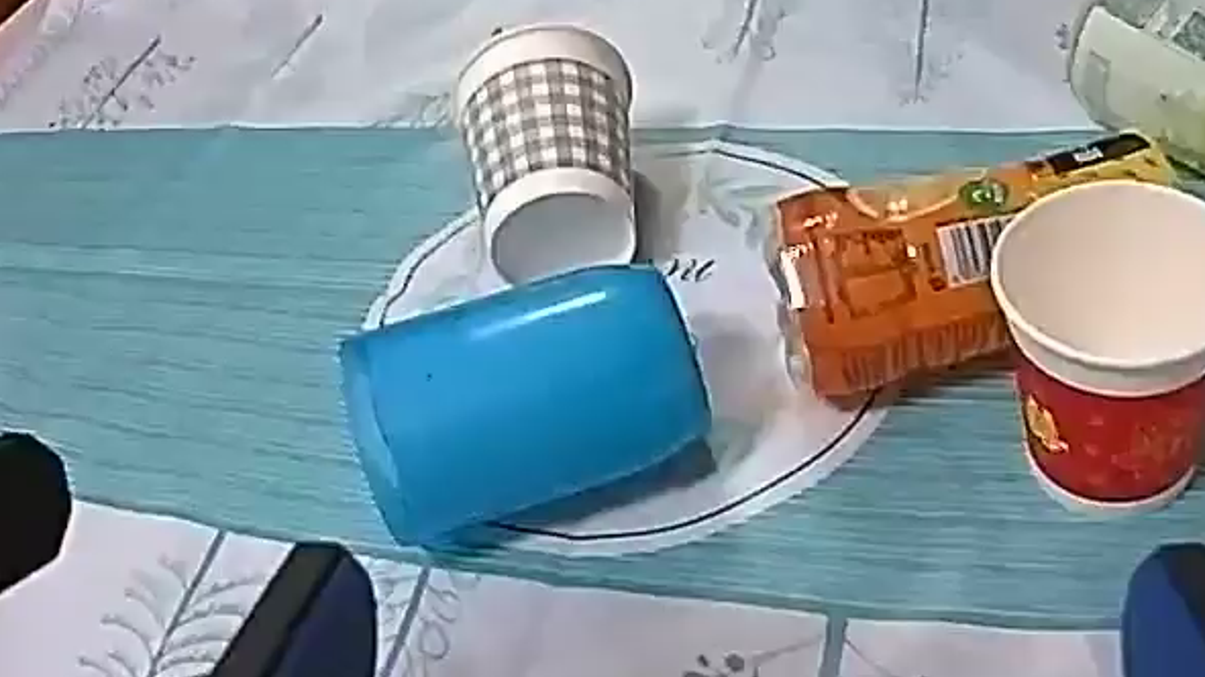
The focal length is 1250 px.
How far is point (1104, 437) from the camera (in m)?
0.32
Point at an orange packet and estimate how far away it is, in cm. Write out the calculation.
Pixel: (885, 272)
Edge pixels: (964, 170), (997, 352)
Span in pixels = sqrt((997 - 964)**2 + (352 - 170)**2) = 185 px
True span ~ 5.6 cm
Depth = focal length * true span / span in pixels = 1250 * 5.6 / 185 = 37.8 cm
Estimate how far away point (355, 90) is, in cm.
58.8
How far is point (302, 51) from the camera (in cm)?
62.8
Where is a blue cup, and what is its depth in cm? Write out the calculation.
Pixel: (545, 392)
Edge pixels: (356, 452), (697, 352)
Span in pixels = sqrt((697 - 356)**2 + (452 - 352)**2) = 355 px
True span ~ 10.3 cm
Depth = focal length * true span / span in pixels = 1250 * 10.3 / 355 = 36.3 cm
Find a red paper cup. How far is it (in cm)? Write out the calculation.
Pixel: (1124, 282)
Edge pixels: (1106, 180), (1171, 496)
Span in pixels = sqrt((1171 - 1106)**2 + (496 - 180)**2) = 323 px
True span ~ 9.0 cm
Depth = focal length * true span / span in pixels = 1250 * 9.0 / 323 = 34.8 cm
